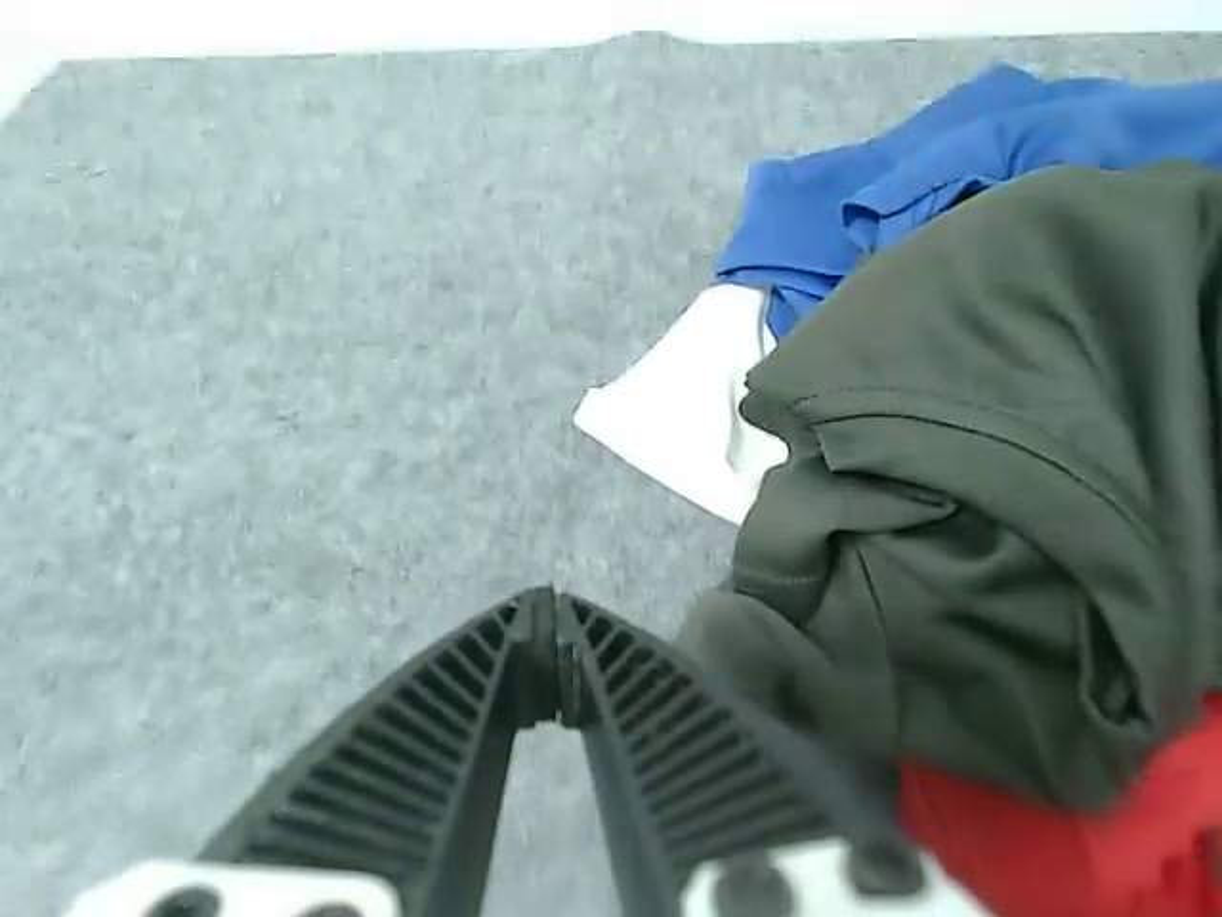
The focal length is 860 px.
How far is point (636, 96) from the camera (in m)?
0.437
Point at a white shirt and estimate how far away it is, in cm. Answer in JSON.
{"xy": [684, 413], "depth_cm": 31.8}
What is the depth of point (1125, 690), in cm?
19.9
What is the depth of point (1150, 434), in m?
0.202
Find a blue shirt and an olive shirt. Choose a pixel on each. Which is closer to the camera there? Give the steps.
Blue shirt: at (955, 163), depth ~ 27.8 cm
Olive shirt: at (993, 461), depth ~ 21.2 cm
Depths: 21.2 < 27.8
Closer: olive shirt
